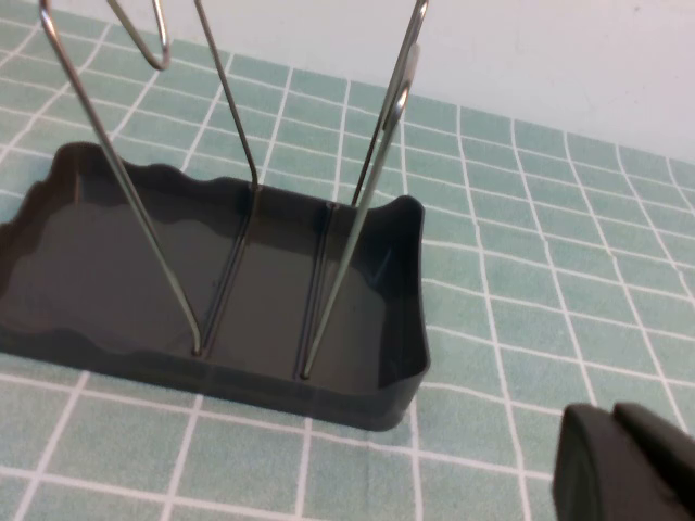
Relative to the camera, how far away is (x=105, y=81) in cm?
47.6

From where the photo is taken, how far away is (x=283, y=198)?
390mm

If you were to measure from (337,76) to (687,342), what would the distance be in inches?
13.48

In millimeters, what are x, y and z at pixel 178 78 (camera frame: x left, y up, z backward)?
(127, 150, -505)

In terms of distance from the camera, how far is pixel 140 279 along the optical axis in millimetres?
337

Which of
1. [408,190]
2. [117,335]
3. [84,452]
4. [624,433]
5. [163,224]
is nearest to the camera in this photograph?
[624,433]

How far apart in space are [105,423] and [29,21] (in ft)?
1.242

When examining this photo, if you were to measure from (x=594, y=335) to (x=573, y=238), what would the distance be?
97 millimetres

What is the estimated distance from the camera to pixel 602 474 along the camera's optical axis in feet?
0.301

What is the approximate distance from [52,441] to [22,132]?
22.5cm

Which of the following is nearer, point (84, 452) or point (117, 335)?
point (84, 452)

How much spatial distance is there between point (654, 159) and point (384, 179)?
0.280 meters

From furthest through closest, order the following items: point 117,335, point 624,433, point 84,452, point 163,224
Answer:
point 163,224 → point 117,335 → point 84,452 → point 624,433

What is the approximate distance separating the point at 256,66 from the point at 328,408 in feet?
1.153

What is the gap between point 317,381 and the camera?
31.6cm

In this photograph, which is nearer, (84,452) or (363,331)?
(84,452)

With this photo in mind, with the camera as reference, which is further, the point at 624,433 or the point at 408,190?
the point at 408,190

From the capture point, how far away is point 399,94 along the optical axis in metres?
0.217

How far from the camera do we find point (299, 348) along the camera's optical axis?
0.329 meters

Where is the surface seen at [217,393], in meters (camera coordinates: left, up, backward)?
(0.056, -0.052, -0.290)

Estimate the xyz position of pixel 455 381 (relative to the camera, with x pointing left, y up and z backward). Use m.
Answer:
(-0.057, -0.055, -0.338)

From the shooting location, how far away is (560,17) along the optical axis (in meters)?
0.518

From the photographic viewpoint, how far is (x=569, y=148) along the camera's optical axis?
0.565m
